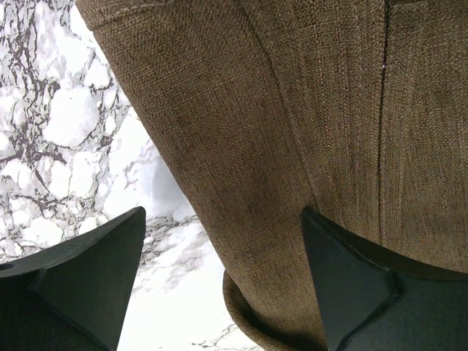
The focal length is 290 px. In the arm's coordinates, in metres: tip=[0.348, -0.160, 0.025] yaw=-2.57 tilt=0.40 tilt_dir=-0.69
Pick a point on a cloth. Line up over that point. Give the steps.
Cloth: at (278, 107)
Where the gripper would land: (223, 215)
Error right in the image ≈ 0.025 m
Error up in the image ≈ 0.059 m
Image right, in the arm's axes = (cos(yaw), sin(yaw)) = (cos(-2.57), sin(-2.57)) = (-0.841, -0.541)
Image up, in the arm's axes = (-sin(yaw), cos(yaw)) = (0.541, -0.841)
Move = error right × image right + error up × image up = 0.025 × (-0.841, -0.541) + 0.059 × (0.541, -0.841) = (0.011, -0.063) m
Target = tip + move = (0.348, -0.160) + (0.011, -0.063) = (0.359, -0.223) m
Distance to move = √(0.011² + (-0.063)²) = 0.064 m
Lined up before moving (within 0.02 m)? 0.064 ≥ 0.02, so no
